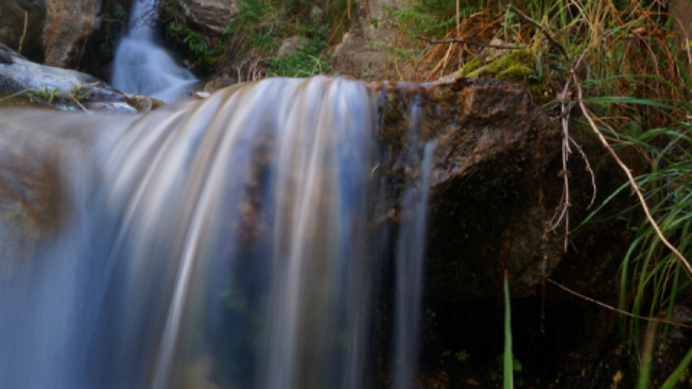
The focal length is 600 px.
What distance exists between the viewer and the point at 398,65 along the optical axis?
13.0ft

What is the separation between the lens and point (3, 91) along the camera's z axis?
3345 mm

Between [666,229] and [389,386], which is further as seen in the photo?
[389,386]

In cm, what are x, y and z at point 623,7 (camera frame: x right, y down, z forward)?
(140, -95, 291)

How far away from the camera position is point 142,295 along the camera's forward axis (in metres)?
2.37

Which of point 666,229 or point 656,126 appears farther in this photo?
point 656,126

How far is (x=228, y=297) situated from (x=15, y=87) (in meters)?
2.04

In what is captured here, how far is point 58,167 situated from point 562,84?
2.11m

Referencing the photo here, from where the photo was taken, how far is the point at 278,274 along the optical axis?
2.18m

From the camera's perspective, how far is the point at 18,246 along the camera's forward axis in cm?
243

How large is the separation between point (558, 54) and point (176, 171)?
1.69m

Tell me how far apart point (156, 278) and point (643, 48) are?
2.36 meters

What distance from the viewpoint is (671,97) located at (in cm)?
246

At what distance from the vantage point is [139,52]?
7.36 meters

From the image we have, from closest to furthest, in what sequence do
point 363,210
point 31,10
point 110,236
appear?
point 363,210 → point 110,236 → point 31,10

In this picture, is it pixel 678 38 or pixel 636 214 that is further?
pixel 678 38

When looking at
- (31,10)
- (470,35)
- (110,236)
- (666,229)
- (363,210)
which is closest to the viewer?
(666,229)

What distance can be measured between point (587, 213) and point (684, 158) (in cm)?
51

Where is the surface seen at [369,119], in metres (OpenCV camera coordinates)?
(0.09, -0.28, 2.29)

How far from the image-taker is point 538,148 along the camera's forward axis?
1.99 metres

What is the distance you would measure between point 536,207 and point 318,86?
43.9 inches

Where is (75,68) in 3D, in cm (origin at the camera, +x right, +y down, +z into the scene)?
(-261, -122, 640)

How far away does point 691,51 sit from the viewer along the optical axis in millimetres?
2420
